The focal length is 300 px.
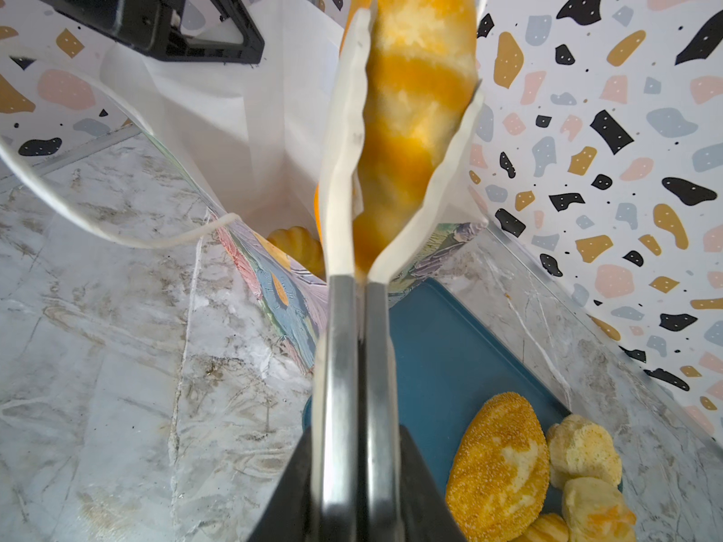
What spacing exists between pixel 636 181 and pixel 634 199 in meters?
0.024

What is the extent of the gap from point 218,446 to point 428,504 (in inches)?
13.42

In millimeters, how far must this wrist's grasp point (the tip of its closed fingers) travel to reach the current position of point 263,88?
251

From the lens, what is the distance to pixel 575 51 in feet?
1.209

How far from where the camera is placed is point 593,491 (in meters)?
0.339

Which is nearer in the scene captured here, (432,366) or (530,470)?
(530,470)

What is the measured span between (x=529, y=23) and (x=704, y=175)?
264mm

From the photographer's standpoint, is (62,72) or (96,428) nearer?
(96,428)

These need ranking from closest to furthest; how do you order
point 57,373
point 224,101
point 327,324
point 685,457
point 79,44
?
point 327,324 → point 224,101 → point 57,373 → point 79,44 → point 685,457

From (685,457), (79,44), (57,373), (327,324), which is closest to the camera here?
(327,324)

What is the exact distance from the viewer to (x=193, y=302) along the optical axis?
376 millimetres

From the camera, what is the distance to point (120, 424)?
31.5 centimetres

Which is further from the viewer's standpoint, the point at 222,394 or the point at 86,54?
the point at 86,54

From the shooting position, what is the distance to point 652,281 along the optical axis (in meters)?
0.455

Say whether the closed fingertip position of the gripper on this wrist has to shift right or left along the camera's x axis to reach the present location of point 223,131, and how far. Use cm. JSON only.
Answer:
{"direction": "left", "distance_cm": 11.0}

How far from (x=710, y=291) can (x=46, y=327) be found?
818 mm

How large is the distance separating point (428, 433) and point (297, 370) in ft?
0.588

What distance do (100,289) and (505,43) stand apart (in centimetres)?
59.3

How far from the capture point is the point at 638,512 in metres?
0.421

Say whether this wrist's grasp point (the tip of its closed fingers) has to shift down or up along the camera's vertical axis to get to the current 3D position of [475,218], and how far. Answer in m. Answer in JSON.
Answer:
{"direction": "up", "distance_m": 0.078}

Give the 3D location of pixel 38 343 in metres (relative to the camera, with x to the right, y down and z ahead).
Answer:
(-0.349, 0.074, 0.322)

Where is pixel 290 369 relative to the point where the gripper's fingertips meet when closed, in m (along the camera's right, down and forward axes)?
(-0.085, 0.064, 0.281)

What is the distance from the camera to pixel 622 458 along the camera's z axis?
44.5 cm

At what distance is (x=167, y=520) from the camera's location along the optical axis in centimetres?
29.7

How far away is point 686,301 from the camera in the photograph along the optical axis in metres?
0.441

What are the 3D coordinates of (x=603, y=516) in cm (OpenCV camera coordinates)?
(25.0, 23.9, 32.2)

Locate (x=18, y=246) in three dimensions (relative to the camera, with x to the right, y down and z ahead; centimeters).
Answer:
(-40.5, -2.7, 35.0)
